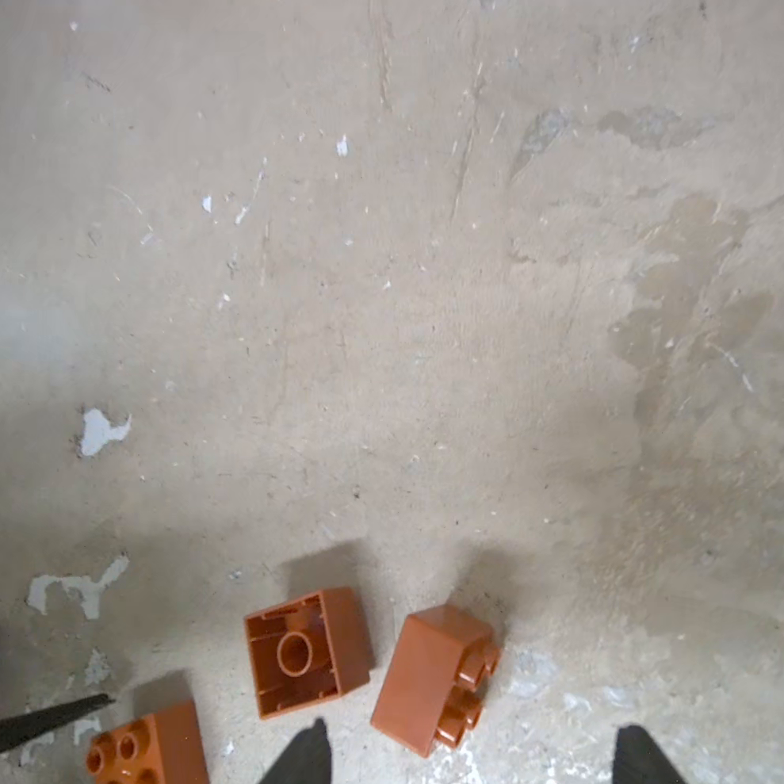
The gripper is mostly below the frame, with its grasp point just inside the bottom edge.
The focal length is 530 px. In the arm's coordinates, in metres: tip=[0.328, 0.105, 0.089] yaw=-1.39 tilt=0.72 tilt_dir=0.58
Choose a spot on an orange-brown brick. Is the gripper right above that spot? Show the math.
Orange-brown brick: at (148, 767)
Going straight down, the gripper lands at: (549, 675)
Gap right in the image ≈ -0.141 m
Gap up in the image ≈ -0.037 m
Image right, in the arm's axes = (cos(yaw), sin(yaw)) = (cos(-1.39), sin(-1.39)) = (0.180, -0.984)
Image up, in the arm's axes = (-sin(yaw), cos(yaw)) = (0.984, 0.180)
Move = gap right × image right + gap up × image up = -0.141 × (0.180, -0.984) + (-0.037) × (0.984, 0.180) = (-0.062, 0.132) m
New position = tip + move = (0.328, 0.105) + (-0.062, 0.132) = (0.266, 0.237) m
Length of the move = √((-0.062)² + 0.132²) = 0.146 m
Lined up (within 0.02 m)? 0.146 ≥ 0.02, so no
